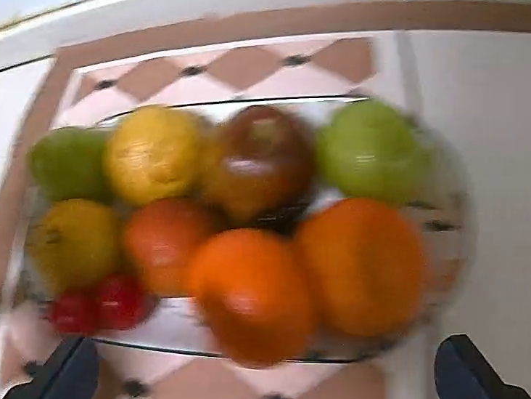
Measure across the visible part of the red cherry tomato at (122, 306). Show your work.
Physical span ≈ 2.9 cm
Edges: (104, 281), (136, 324)
Span in pixels = √((136 − 104)² + (324 − 281)²) = 54 px
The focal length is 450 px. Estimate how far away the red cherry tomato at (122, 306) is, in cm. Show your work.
Distance = focal length × physical span / span in pixels = 450 × 2.9 / 54 = 24.2 cm
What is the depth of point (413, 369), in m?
0.22
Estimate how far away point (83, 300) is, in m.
0.23
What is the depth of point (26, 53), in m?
0.41
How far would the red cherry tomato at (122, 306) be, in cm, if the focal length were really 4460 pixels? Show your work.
Distance = focal length × physical span / span in pixels = 4460 × 2.9 / 54 = 239.5 cm
